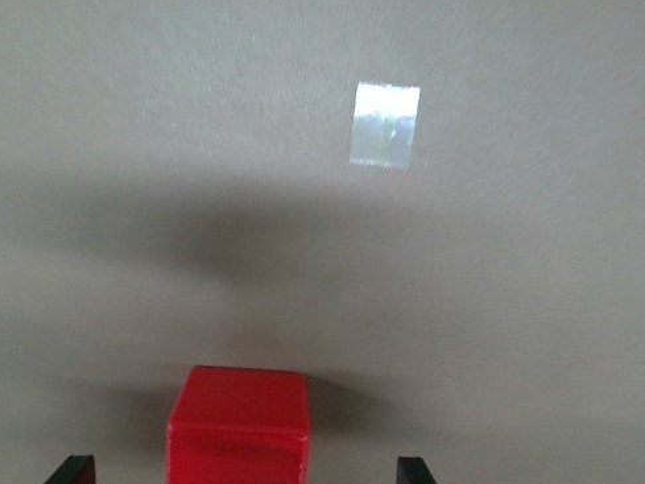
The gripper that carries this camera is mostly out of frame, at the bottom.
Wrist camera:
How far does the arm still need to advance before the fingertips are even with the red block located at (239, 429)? The red block located at (239, 429): 13 millimetres.
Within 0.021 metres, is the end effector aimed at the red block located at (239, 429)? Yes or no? yes
